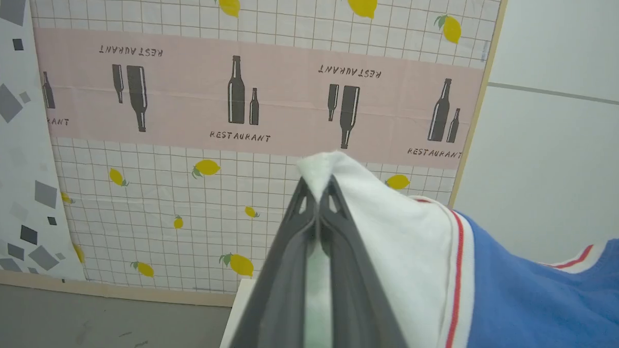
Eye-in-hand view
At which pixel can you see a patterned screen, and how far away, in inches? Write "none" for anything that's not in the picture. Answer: x=257, y=110, 27 in
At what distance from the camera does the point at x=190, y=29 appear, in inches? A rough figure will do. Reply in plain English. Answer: About 24 in from the camera.
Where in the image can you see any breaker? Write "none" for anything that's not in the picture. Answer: none
